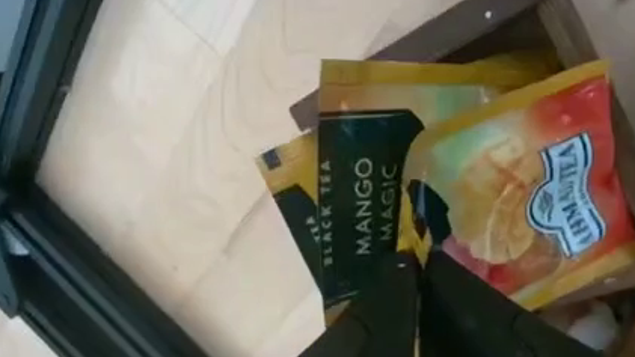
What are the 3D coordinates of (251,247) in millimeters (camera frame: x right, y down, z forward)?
(-30, 32, 229)

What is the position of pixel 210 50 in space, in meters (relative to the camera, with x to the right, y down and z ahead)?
(-0.043, -0.052, 0.203)

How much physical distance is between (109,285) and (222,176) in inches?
3.90

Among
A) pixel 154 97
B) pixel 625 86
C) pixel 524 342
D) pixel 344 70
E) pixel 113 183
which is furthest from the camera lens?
pixel 113 183

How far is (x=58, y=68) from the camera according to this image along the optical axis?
0.241 meters

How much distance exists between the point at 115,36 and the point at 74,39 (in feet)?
0.075

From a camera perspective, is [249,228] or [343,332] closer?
[343,332]

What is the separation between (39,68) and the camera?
235mm

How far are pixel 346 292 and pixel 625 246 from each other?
0.066 metres

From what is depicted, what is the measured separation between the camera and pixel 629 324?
0.115 m

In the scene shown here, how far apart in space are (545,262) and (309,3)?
12.2 cm

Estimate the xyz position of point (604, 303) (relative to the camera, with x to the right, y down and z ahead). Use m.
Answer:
(0.072, 0.032, 0.116)

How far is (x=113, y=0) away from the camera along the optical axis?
21.6 centimetres

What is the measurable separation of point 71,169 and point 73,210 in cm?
2.4

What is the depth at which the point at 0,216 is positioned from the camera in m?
0.270

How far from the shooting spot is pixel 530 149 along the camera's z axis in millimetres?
96

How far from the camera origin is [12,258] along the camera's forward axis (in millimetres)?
282

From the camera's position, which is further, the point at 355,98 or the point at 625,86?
the point at 625,86

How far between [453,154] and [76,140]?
0.218 metres

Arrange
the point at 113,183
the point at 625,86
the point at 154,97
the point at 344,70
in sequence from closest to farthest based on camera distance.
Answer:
the point at 344,70 < the point at 625,86 < the point at 154,97 < the point at 113,183

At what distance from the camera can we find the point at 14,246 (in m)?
0.277

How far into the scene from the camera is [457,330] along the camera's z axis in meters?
0.073

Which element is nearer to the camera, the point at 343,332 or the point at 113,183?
the point at 343,332
